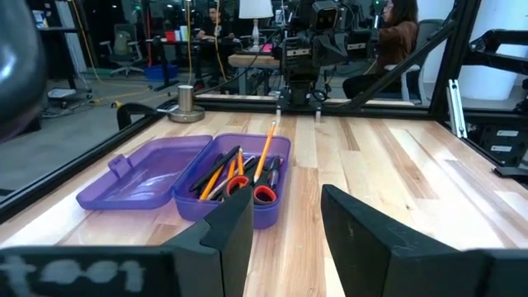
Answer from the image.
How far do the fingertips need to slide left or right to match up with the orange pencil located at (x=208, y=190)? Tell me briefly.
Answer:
Something like 3.7 inches to the left.
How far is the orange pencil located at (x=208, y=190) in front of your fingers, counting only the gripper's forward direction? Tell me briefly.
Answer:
9.6 inches in the pointing direction.
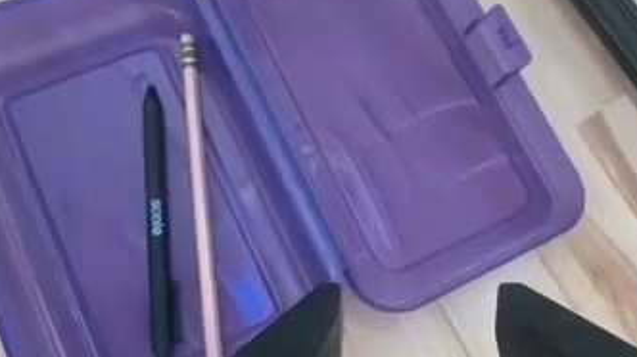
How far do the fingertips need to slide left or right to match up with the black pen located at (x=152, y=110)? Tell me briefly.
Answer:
Something like 4.7 inches to the left.
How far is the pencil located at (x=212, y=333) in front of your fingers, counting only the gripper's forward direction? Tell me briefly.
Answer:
6.2 inches in the pointing direction.
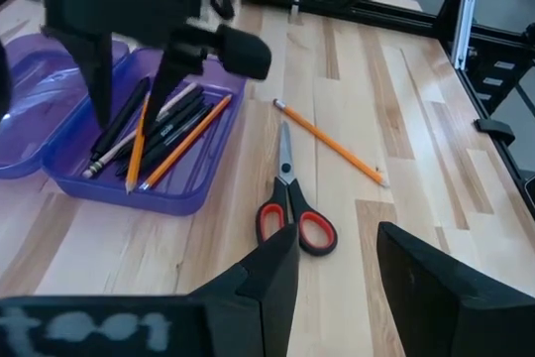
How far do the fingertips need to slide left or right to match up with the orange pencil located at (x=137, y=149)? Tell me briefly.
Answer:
Something like 7.0 inches to the left.
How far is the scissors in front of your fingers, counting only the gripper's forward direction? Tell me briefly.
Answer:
8.7 inches in the pointing direction.
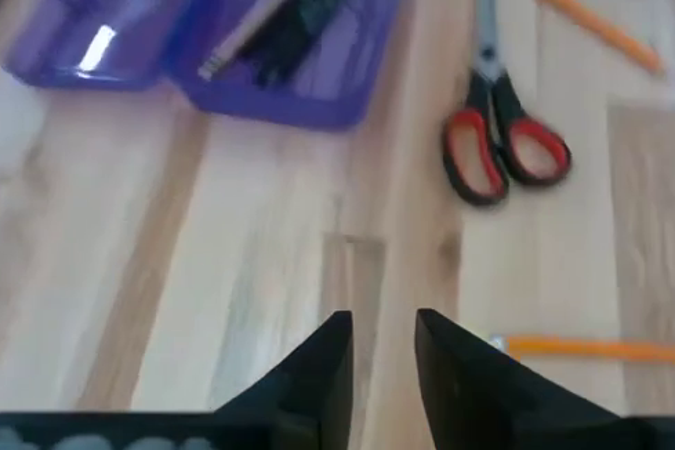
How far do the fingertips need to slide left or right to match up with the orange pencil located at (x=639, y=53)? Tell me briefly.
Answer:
Something like 7.4 inches to the right.
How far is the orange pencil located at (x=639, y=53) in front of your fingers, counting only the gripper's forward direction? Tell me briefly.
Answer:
9.2 inches in the pointing direction.
